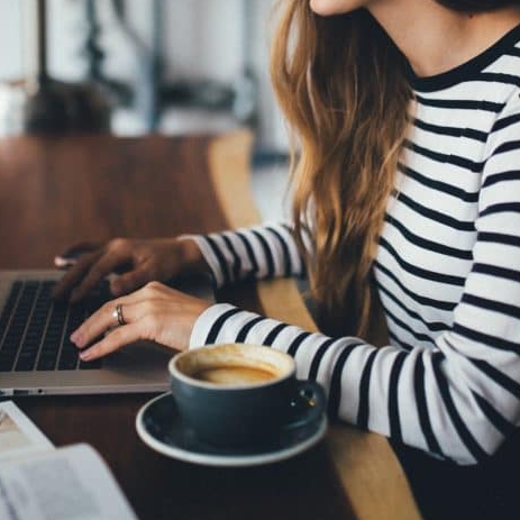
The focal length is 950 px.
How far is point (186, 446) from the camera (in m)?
0.753
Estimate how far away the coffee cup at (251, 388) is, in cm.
75.9
